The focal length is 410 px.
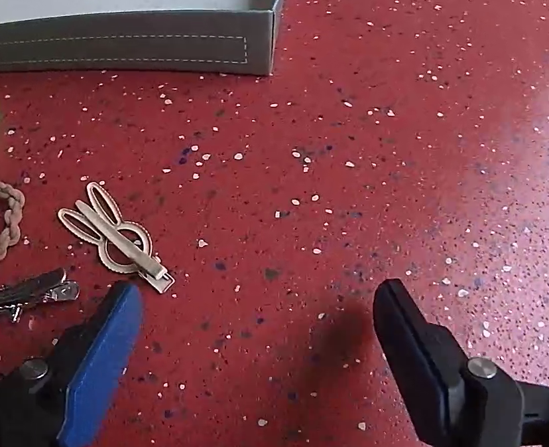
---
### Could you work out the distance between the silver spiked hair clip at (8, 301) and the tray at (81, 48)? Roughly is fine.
about 12 cm

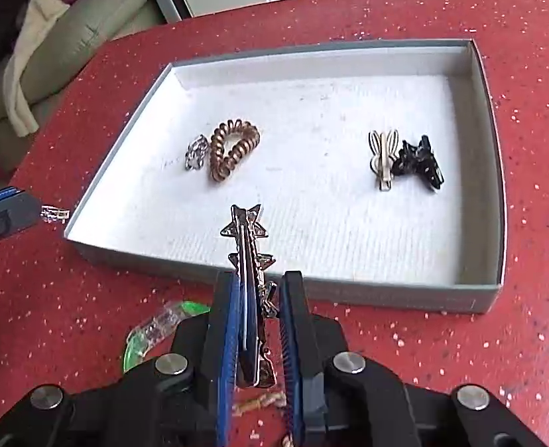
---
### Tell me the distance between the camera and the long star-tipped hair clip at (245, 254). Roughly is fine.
about 13 cm

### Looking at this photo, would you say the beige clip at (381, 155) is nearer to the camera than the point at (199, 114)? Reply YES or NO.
YES

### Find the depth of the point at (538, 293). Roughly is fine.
about 19 cm

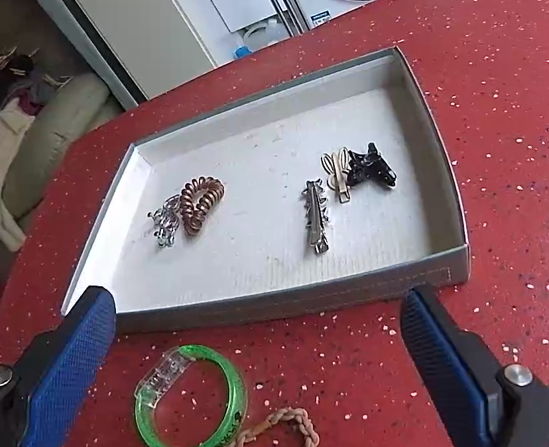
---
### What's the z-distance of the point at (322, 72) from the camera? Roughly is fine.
about 34 cm

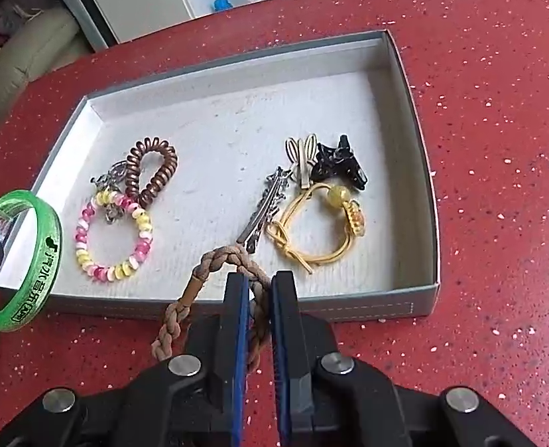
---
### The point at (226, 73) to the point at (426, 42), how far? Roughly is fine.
about 18 cm

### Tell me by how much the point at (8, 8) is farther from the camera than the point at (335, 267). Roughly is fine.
about 70 cm

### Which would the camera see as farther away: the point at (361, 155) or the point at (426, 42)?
the point at (426, 42)

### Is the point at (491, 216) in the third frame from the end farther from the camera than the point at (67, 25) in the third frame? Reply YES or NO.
NO

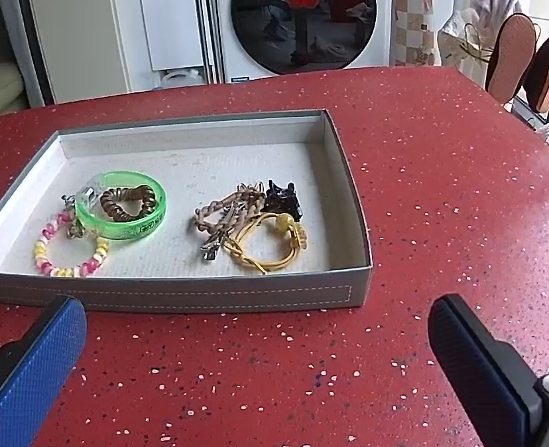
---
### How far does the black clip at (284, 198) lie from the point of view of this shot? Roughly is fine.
about 31 cm

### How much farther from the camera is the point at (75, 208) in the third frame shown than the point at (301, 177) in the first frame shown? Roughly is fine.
31 cm

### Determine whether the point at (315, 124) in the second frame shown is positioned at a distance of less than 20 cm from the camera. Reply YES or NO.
NO

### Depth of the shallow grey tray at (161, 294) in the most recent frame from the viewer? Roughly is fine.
about 24 cm

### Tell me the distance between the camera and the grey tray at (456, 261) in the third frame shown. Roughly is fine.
about 19 cm

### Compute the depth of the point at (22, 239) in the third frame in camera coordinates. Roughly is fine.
about 108 cm

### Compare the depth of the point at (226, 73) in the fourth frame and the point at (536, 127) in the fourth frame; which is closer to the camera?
the point at (536, 127) in the fourth frame

